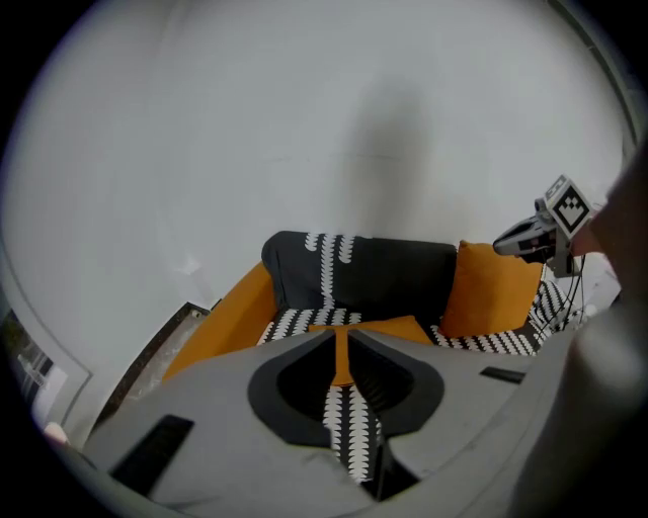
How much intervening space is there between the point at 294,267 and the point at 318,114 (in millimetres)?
536

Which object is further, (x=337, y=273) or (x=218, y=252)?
(x=218, y=252)

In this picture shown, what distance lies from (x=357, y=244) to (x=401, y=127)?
16.57 inches

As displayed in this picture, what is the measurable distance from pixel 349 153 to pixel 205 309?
1.171m

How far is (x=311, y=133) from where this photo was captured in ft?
1.355

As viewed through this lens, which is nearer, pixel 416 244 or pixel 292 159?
pixel 292 159

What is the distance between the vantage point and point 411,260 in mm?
519

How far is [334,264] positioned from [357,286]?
0.121m

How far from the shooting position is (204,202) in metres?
0.551

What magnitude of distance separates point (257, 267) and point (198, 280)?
0.556 m

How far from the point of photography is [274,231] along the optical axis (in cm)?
59.3

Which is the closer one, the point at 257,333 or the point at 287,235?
the point at 257,333

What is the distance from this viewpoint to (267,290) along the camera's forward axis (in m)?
0.525

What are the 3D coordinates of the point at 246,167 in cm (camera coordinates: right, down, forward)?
(-31.6, -33.0, 47.8)

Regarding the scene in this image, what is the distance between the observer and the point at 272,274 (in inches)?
21.87

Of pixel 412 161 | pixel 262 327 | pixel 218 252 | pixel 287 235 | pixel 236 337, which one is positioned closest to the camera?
pixel 236 337

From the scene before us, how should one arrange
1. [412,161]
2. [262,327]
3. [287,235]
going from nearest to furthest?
[412,161] → [262,327] → [287,235]

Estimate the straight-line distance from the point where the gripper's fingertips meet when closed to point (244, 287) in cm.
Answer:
46.7

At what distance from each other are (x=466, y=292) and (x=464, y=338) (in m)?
0.209

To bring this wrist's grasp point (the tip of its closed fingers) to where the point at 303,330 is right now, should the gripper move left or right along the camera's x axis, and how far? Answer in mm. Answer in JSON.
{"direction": "left", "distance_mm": 109}

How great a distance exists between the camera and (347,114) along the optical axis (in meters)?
0.374

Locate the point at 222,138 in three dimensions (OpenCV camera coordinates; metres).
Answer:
(-0.417, -0.451, 0.420)

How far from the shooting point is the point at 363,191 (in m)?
0.491

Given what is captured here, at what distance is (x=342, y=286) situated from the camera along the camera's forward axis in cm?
56.2

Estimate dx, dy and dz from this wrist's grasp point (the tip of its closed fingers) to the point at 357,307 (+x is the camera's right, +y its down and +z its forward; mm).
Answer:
(97, 151, 470)

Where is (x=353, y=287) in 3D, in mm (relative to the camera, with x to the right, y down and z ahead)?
(84, 121, 558)

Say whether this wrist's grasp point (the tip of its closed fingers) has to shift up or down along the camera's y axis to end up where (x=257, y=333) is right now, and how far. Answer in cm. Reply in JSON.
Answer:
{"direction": "down", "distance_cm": 21.0}
